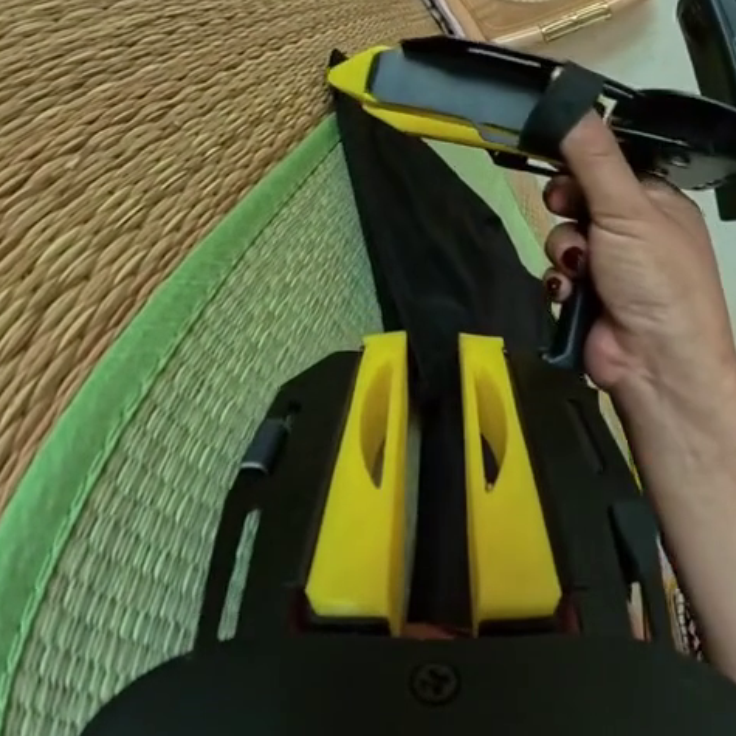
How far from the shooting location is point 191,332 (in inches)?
4.81

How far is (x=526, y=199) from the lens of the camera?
64.7 cm

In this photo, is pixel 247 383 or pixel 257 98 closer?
pixel 247 383

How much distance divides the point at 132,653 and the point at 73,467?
0.140 feet

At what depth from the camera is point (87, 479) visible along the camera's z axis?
0.283ft

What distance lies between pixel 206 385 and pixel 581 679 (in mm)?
113

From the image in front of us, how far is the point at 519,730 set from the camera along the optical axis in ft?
0.133

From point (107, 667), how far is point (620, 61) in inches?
37.14

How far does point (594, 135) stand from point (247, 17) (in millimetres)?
182

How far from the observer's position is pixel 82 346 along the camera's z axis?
0.096 m

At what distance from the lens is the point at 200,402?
11.9cm

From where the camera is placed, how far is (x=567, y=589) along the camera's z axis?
6.0cm

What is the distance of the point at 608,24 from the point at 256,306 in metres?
0.828

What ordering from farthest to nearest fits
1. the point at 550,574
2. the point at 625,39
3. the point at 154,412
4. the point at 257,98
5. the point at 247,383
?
the point at 625,39 > the point at 257,98 > the point at 247,383 > the point at 154,412 > the point at 550,574

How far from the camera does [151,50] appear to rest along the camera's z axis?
0.128 meters

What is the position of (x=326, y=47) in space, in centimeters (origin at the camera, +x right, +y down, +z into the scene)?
(-3.5, -20.6, 23.9)

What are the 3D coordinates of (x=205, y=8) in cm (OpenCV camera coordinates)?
(-8.2, -16.2, 15.5)

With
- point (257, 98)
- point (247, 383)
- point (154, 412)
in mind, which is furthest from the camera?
point (257, 98)

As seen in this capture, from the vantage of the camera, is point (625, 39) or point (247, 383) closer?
point (247, 383)

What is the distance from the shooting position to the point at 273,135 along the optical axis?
0.178 metres

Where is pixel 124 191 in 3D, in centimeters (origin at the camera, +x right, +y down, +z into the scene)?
(-7.4, -5.1, 11.4)

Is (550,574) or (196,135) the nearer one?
(550,574)

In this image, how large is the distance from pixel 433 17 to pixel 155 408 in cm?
67.5
